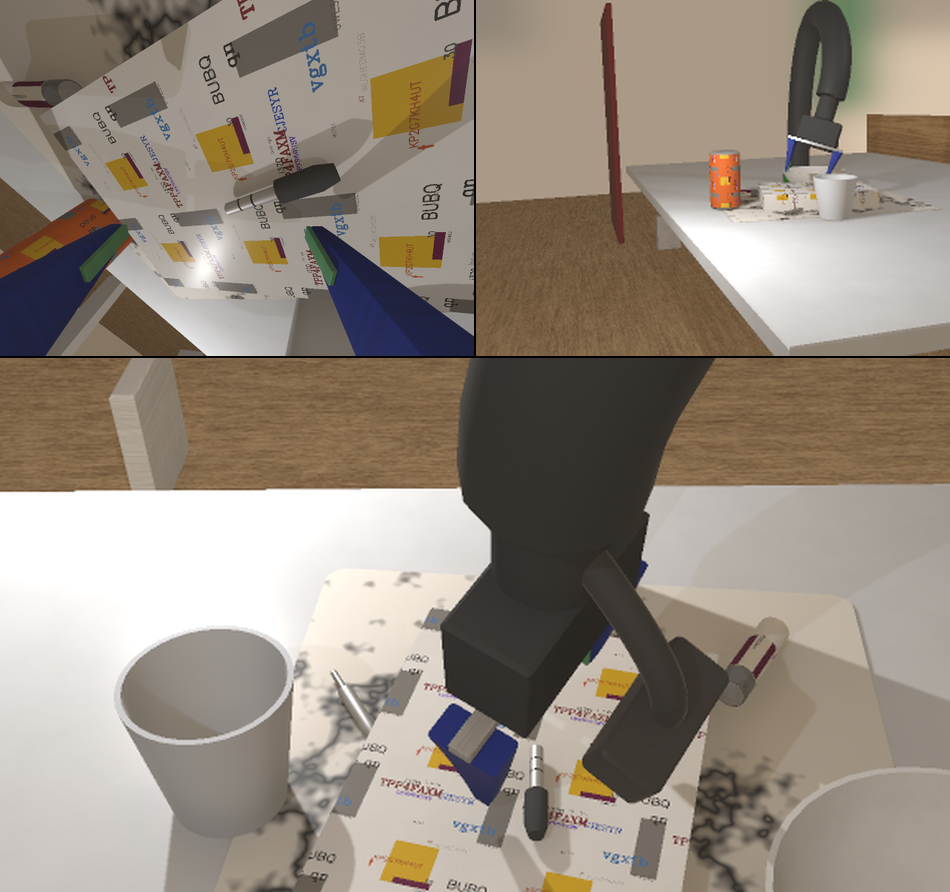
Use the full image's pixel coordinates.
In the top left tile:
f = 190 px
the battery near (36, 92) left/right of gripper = left
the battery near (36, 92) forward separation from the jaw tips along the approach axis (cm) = 6.5
